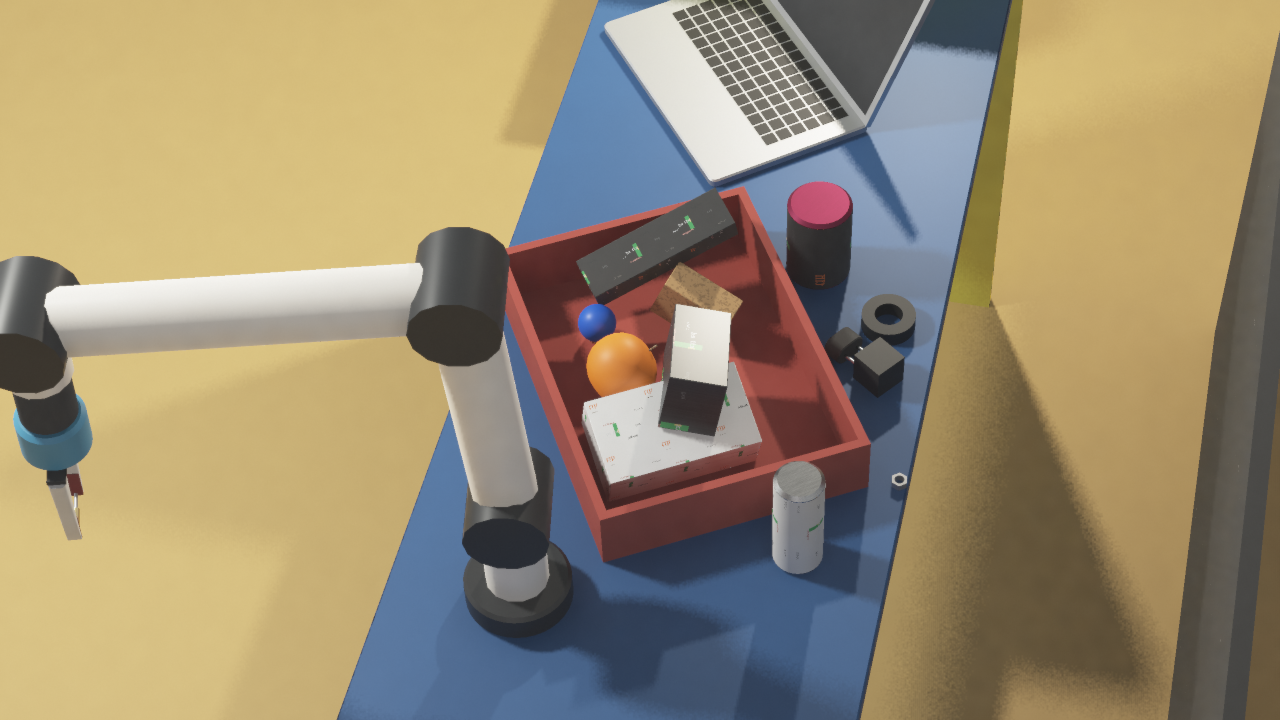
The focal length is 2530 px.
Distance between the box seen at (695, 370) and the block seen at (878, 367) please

Best guess: 0.24 m.

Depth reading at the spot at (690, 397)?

The camera is 2.65 m from the spot at (690, 397).

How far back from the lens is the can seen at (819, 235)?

Close to 2.83 m.

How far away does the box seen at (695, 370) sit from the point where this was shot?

Close to 2.65 m.

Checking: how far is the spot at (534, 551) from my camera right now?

About 2.51 m from the camera.

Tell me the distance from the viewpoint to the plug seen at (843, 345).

I'd estimate 2.82 m.

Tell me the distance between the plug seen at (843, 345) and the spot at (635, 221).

Around 0.28 m, point to point.

